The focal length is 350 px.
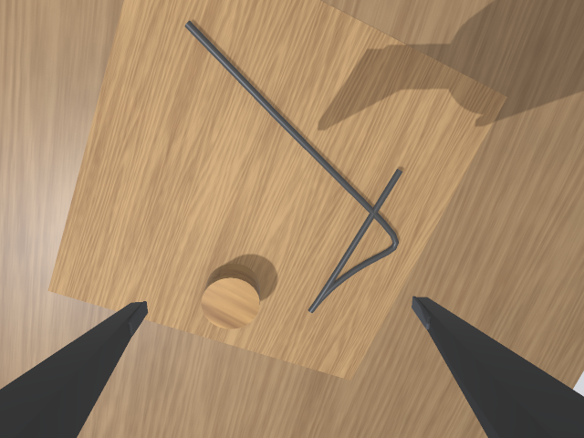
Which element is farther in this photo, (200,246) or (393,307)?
(393,307)

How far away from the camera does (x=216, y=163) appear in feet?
0.838

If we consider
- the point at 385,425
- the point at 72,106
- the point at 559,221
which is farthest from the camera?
the point at 385,425

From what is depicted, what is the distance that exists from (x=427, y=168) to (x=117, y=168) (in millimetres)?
228

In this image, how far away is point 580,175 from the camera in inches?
11.14

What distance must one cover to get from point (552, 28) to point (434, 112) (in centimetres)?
9.7

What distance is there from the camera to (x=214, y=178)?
0.258 meters

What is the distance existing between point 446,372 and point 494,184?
17.9 centimetres

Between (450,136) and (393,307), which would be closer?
(450,136)

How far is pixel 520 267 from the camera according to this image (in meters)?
0.304

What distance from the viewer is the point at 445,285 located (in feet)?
0.994

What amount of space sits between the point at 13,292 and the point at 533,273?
42.5cm

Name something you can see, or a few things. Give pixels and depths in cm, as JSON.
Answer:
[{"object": "cylinder", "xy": [231, 297], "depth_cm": 26.1}]

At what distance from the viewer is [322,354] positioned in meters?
0.313

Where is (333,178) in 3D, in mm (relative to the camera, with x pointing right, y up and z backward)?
(31, 30, -266)

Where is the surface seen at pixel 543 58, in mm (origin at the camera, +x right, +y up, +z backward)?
(180, 115, -253)

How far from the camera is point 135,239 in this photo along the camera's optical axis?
0.267m

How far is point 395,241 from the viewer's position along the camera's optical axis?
280 mm
